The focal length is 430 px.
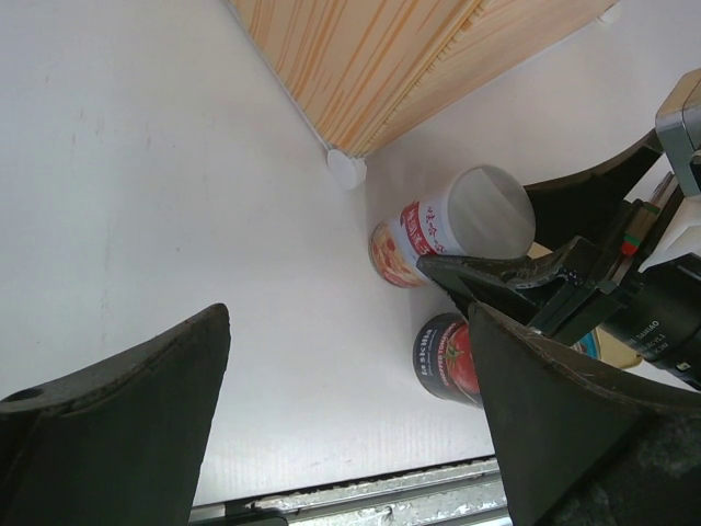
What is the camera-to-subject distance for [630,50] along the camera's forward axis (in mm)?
504

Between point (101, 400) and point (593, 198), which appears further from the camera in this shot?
point (593, 198)

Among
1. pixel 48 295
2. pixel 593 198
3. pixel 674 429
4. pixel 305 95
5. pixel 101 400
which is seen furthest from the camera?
pixel 305 95

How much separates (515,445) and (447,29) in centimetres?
17.6

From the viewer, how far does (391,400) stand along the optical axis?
34.9 cm

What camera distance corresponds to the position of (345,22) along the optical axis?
24.6 cm

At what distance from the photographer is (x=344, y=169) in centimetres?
34.3

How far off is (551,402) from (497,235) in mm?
177

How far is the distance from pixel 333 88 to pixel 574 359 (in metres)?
0.252

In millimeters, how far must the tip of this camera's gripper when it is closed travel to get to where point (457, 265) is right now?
115

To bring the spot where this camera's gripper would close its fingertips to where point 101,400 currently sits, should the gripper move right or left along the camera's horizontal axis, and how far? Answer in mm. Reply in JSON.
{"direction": "left", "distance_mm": 42}

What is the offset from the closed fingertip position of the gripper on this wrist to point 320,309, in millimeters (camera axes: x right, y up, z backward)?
(-24, -18, -191)

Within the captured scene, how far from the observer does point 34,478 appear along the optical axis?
0.060 m

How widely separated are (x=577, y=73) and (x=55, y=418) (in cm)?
55.4

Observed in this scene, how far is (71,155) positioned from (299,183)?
16.3cm

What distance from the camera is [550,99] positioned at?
1.479ft

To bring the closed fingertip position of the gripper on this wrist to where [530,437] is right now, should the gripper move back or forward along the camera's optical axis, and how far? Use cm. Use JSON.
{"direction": "back", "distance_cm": 5.2}

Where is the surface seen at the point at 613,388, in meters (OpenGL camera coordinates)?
(0.047, -0.022, -0.076)

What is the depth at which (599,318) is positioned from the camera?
20.0cm

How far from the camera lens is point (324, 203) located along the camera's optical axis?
1.157 feet

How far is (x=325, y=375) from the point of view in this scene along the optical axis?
1.097 feet

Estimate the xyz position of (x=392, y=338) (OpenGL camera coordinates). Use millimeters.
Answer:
(32, -62, -357)

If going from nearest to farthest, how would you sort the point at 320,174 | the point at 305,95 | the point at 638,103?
1. the point at 305,95
2. the point at 320,174
3. the point at 638,103

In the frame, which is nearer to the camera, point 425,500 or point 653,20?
point 425,500

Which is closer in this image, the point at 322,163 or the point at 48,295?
the point at 48,295

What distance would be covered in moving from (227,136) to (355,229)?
12.6 cm

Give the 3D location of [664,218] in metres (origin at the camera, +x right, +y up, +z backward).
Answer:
(0.137, 0.020, -0.187)
